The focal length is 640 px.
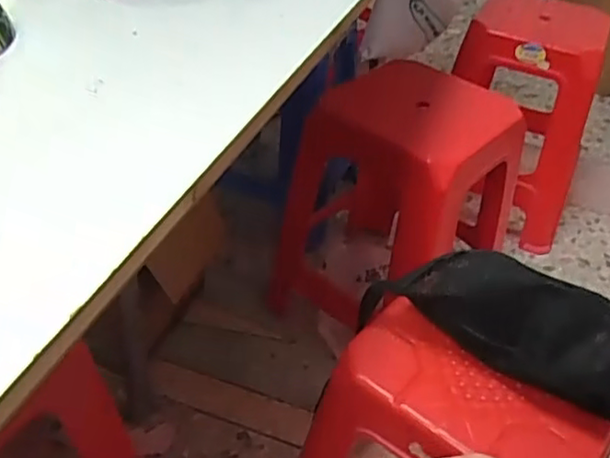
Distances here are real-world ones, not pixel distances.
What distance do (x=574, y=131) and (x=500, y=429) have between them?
96.1 centimetres

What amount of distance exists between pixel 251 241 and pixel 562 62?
0.733 m

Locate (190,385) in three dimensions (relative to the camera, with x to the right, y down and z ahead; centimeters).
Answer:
(-20.3, 27.9, 113.9)

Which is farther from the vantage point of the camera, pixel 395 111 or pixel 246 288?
pixel 246 288

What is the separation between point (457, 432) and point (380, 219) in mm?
916

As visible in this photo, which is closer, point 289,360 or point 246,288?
point 289,360

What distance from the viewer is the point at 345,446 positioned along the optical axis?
69.9 cm

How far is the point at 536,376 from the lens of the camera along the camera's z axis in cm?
62.6

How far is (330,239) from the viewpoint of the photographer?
1.457 metres

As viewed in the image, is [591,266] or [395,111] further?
[591,266]

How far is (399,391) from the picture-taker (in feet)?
2.110

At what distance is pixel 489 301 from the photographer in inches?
24.71

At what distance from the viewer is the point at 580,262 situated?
1444 mm

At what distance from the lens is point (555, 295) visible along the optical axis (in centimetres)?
61.7

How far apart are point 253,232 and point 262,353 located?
0.301 metres

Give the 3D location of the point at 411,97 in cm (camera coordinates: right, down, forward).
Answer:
(16.9, -20.8, 102.5)

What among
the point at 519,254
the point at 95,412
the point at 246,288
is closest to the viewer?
the point at 95,412

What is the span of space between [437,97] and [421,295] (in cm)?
48.9

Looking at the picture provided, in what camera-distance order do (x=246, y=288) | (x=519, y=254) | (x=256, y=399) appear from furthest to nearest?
(x=519, y=254) > (x=246, y=288) > (x=256, y=399)

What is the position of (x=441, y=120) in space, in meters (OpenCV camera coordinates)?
(0.216, -0.171, 1.023)

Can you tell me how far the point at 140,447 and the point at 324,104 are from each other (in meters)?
0.613

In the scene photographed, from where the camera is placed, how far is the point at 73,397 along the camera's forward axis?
2.287 feet

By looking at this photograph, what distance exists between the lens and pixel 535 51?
1.254 metres
